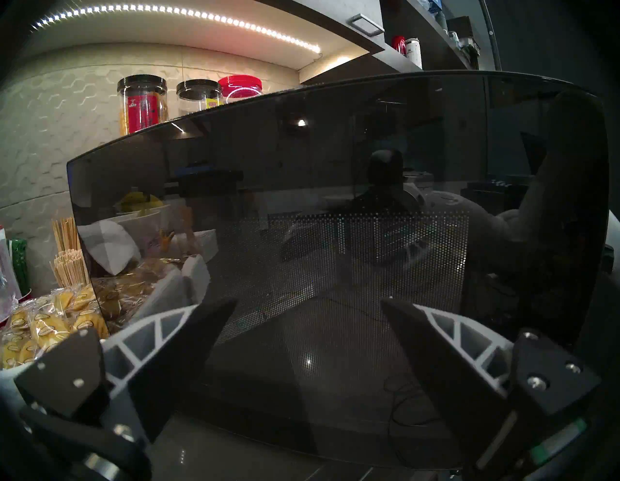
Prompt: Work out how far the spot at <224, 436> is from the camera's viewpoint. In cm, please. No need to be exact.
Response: 22 cm

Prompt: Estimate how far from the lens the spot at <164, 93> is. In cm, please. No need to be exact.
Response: 40 cm

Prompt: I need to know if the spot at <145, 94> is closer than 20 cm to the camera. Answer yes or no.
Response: no

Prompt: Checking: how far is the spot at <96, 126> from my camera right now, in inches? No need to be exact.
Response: 18 in

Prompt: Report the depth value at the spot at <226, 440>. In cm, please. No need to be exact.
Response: 22 cm

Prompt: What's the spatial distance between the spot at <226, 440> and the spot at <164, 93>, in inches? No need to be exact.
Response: 22 in

